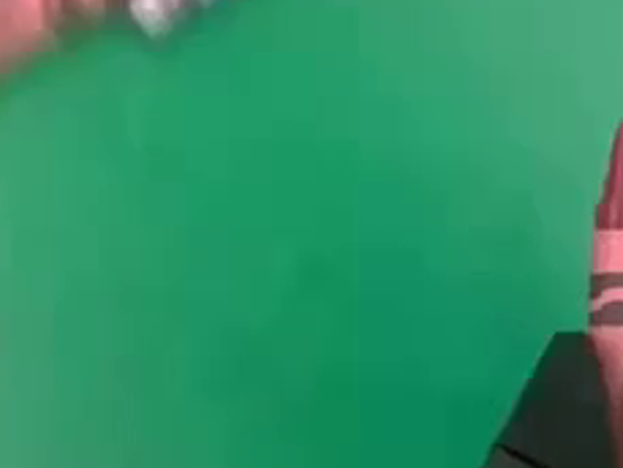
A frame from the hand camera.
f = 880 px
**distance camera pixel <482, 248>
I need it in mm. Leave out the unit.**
157

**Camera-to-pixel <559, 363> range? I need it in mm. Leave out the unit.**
94

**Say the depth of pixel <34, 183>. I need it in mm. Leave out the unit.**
179

